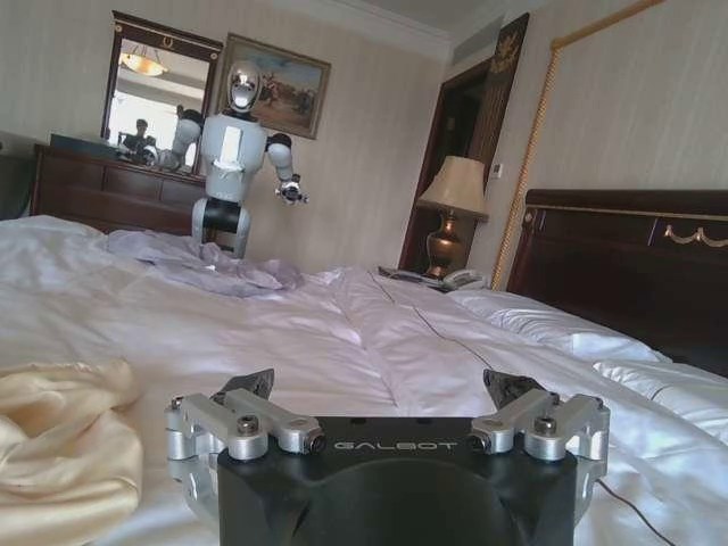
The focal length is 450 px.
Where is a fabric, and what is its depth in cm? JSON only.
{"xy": [196, 264], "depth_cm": 128.3}
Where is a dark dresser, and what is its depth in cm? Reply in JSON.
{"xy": [105, 193], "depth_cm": 295.0}
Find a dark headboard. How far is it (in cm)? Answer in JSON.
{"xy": [633, 262], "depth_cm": 159.7}
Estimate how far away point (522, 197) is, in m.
2.40
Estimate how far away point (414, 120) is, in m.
3.82
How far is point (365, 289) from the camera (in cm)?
142.2
